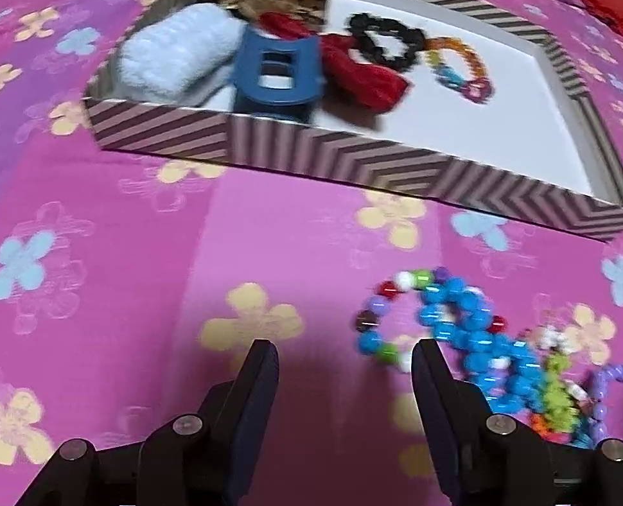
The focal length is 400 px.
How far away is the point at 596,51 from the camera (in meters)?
0.395

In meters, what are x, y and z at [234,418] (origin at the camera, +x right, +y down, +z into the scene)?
(-0.017, 0.035, 0.079)

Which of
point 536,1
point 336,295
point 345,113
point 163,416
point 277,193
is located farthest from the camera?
point 536,1

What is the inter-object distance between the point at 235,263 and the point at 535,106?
10.55 inches

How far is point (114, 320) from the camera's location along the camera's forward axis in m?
0.153

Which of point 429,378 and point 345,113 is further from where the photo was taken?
point 345,113

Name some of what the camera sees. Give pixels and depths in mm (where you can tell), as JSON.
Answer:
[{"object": "red bow", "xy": [365, 73], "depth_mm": 201}, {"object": "striped box", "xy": [359, 167], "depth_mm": 185}, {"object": "rainbow bead bracelet", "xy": [465, 71]}, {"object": "black scrunchie", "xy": [384, 38]}]

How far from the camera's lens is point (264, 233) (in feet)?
0.600

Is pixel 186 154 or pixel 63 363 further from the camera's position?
pixel 186 154

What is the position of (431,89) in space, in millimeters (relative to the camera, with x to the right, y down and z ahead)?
(83, -115, 252)

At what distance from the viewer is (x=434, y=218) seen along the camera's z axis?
20.1 cm

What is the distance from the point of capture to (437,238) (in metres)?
0.195

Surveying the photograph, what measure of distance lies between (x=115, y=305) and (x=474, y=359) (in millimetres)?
154

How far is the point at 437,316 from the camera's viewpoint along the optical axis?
0.543 ft

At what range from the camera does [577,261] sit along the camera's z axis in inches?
7.99

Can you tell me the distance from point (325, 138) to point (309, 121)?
0.151 feet

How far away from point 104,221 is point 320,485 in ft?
0.498

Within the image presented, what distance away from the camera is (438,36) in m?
0.295
